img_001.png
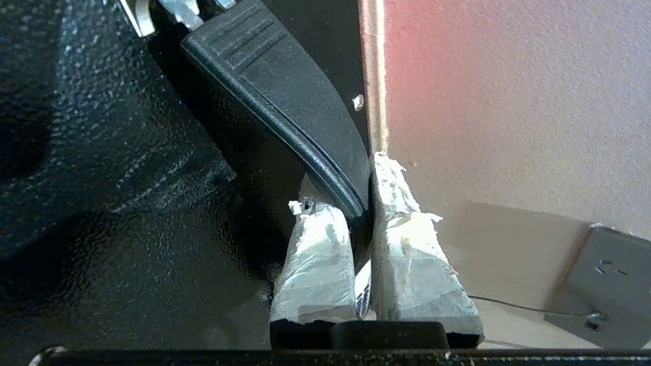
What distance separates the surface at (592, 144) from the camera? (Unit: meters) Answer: approximately 0.294 metres
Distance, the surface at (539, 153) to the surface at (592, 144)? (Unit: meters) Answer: approximately 0.043 metres
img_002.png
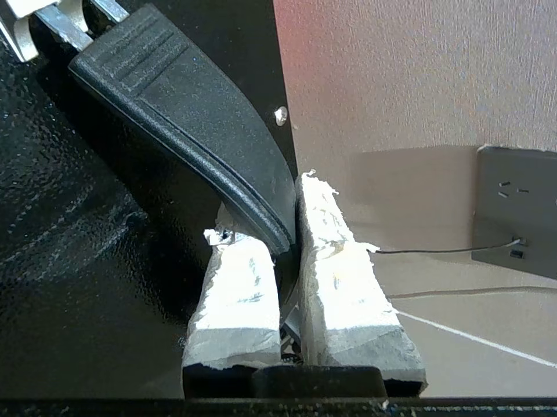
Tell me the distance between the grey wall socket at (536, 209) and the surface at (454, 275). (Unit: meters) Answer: approximately 0.165 metres
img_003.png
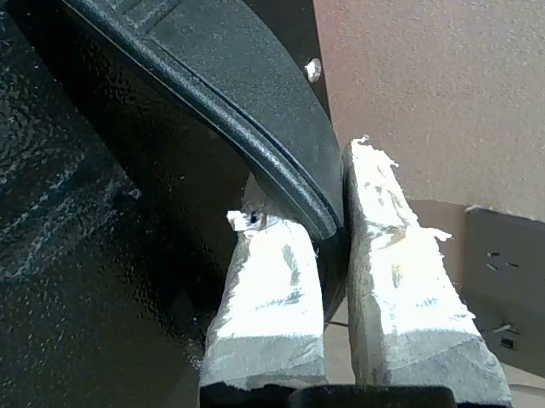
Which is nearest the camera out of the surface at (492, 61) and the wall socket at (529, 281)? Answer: the surface at (492, 61)
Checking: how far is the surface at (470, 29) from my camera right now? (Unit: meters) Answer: approximately 0.294 metres
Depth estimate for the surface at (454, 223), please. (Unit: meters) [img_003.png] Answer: approximately 0.387 metres
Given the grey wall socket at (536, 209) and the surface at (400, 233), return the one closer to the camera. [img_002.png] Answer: the grey wall socket at (536, 209)
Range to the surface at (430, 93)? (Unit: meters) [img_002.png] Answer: approximately 0.337 metres
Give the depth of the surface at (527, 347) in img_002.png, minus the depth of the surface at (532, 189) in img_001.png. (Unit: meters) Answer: 0.221 metres
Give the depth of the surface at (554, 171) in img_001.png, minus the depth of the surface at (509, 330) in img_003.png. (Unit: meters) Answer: -0.099 metres
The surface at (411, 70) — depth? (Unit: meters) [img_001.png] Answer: approximately 0.357 metres
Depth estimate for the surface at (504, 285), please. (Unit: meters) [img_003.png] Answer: approximately 0.397 metres
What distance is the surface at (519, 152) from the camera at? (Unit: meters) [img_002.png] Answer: approximately 0.343 metres
